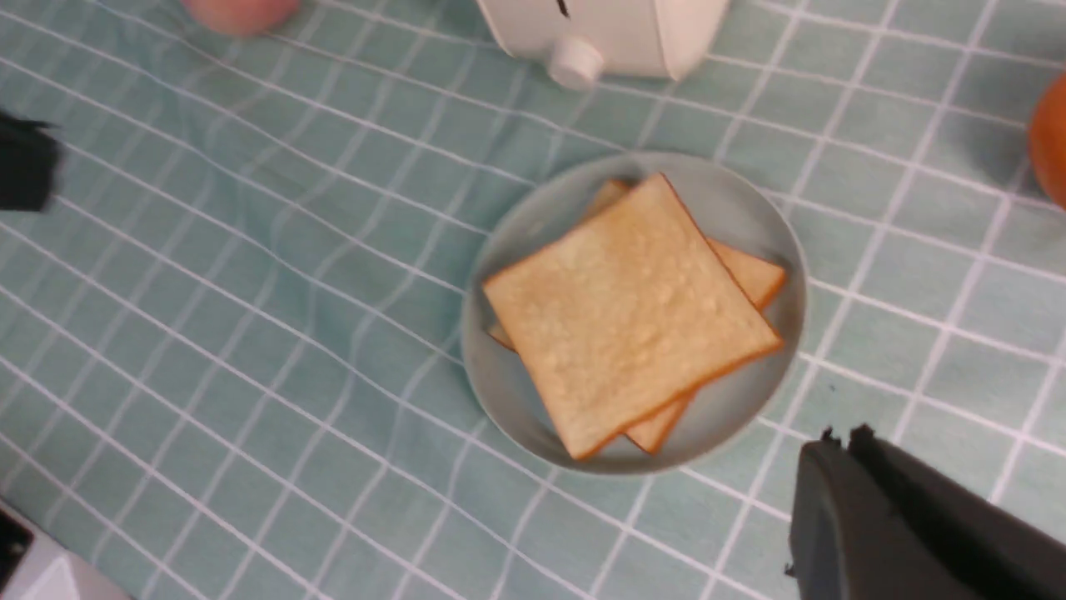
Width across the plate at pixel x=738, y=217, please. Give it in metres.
0.187 m

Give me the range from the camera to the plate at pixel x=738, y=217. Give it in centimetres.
42.1 cm

